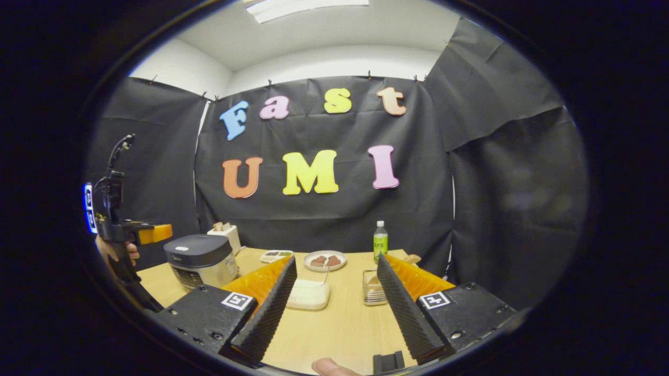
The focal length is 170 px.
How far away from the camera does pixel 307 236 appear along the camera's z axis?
0.98m

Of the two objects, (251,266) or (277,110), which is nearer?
(251,266)

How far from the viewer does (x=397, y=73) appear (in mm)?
1038

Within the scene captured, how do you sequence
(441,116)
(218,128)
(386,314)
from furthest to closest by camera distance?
1. (218,128)
2. (441,116)
3. (386,314)

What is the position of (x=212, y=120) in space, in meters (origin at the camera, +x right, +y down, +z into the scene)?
(-0.991, -0.632, 1.007)

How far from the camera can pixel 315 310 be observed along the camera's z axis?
0.34 metres

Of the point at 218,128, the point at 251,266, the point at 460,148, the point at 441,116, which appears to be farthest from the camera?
the point at 218,128

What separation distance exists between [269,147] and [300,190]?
398mm

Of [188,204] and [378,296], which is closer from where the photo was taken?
[378,296]

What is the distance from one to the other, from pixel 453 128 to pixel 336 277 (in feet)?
3.56

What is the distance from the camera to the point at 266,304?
2.59 inches

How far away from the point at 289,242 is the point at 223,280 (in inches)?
25.02

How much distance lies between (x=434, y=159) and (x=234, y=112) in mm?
1477

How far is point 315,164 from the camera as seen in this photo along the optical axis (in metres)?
1.03

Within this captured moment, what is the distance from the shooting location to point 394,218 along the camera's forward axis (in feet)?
3.10

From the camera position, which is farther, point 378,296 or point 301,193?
point 301,193

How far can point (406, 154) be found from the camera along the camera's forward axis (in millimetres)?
951

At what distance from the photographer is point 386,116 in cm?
99.3

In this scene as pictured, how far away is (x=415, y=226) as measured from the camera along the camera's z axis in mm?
909

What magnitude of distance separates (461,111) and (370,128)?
23.52 inches

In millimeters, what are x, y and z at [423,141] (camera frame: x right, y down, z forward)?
(569, -342, 937)

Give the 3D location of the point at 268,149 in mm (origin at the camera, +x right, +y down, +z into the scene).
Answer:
(-437, -290, 1037)

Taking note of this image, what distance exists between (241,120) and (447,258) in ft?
6.03
